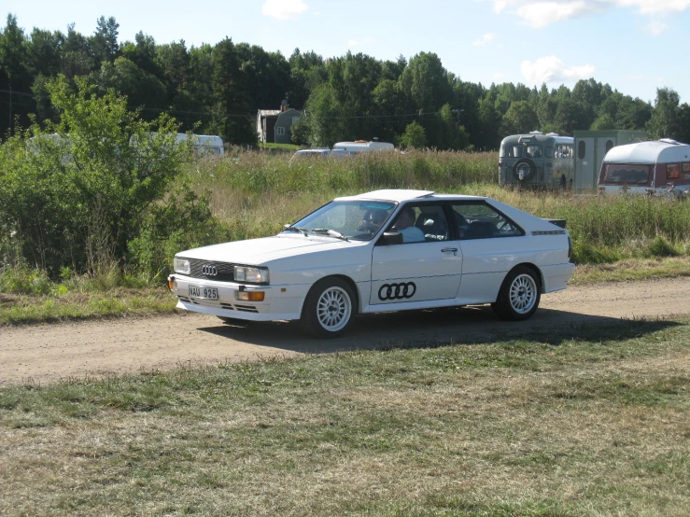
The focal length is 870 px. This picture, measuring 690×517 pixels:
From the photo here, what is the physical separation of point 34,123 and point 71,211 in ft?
6.68

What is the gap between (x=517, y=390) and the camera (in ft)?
22.8

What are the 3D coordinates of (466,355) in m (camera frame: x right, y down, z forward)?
(1.16, 0.92, 8.26)

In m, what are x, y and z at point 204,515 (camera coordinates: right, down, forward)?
(-0.69, 1.26, 4.24)

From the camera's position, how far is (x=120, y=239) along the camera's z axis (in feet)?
44.2

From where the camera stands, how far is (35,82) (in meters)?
73.0

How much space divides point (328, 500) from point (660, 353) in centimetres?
524

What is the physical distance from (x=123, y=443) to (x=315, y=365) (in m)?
2.64

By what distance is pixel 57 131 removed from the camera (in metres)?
13.7

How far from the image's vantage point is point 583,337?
9.30m

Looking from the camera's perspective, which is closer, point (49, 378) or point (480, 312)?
point (49, 378)

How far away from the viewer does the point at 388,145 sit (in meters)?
49.2

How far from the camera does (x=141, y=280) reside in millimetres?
12133

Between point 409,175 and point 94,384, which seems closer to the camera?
point 94,384

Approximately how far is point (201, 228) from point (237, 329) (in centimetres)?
462

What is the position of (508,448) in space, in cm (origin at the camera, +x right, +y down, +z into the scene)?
(103, 120, 548)

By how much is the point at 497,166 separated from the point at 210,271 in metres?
28.5

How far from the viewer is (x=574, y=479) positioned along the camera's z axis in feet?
16.2

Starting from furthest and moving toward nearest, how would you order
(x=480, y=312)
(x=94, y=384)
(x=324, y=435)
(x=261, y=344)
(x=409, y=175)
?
1. (x=409, y=175)
2. (x=480, y=312)
3. (x=261, y=344)
4. (x=94, y=384)
5. (x=324, y=435)

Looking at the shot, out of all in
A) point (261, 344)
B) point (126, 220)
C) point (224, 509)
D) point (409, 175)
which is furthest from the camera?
point (409, 175)

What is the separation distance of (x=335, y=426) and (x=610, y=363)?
3.40m

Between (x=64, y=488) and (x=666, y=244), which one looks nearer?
(x=64, y=488)

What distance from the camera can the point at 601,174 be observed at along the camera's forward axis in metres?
27.8
